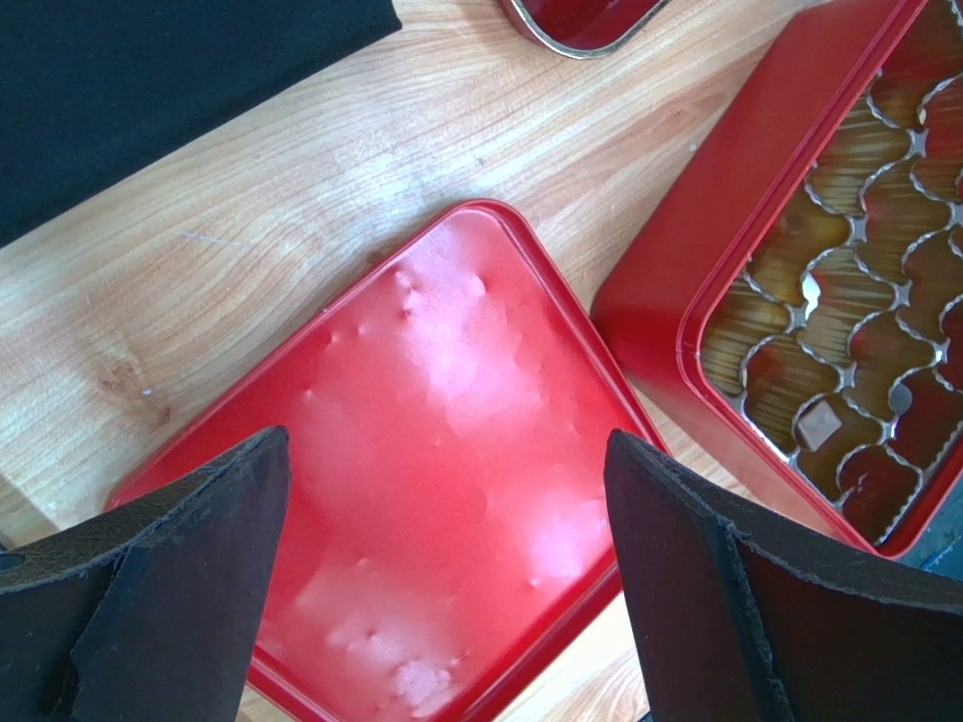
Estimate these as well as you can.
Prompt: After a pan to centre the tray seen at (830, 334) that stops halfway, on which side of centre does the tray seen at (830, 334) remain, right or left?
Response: right

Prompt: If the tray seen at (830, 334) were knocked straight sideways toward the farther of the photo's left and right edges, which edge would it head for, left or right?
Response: left

